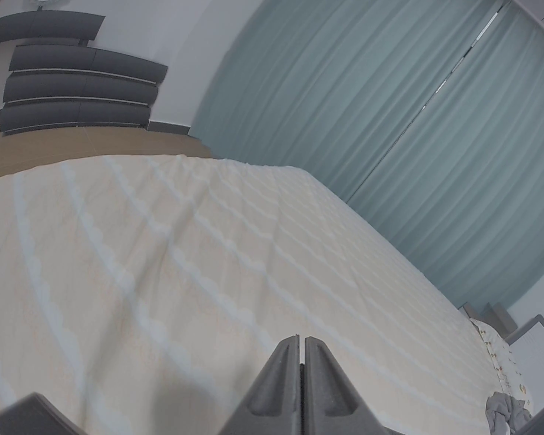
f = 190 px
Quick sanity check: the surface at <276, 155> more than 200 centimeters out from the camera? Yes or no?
No

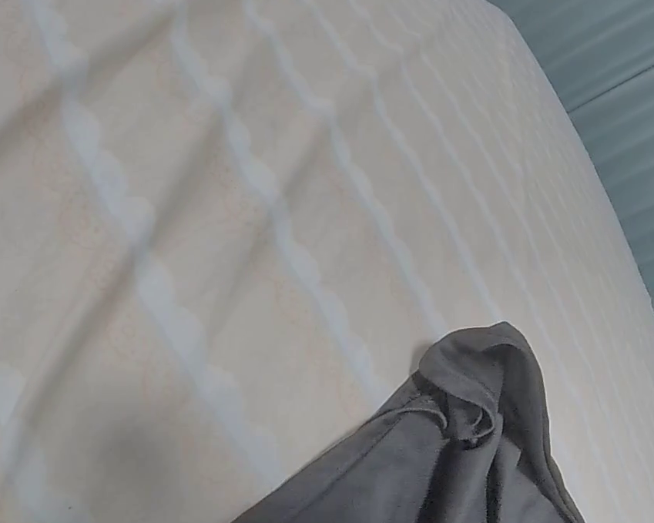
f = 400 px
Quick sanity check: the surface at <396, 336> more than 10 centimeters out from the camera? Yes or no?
Yes

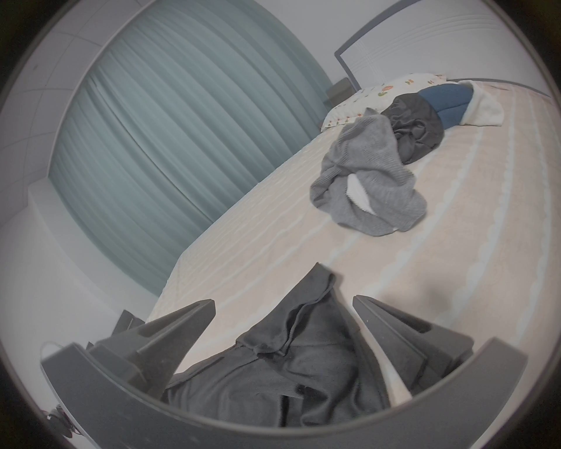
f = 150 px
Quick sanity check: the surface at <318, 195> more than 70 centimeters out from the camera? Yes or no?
No

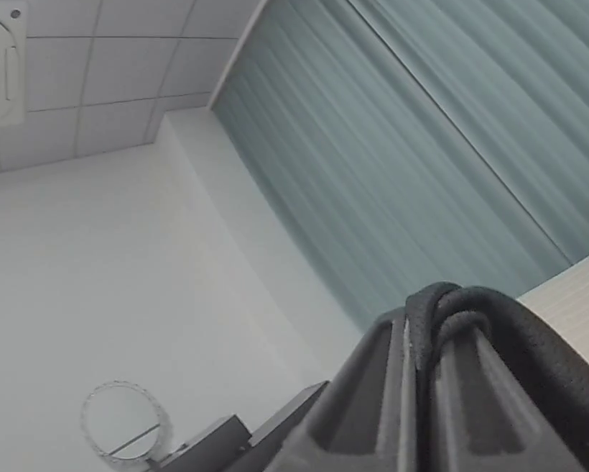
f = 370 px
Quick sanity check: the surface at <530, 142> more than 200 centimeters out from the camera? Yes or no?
No

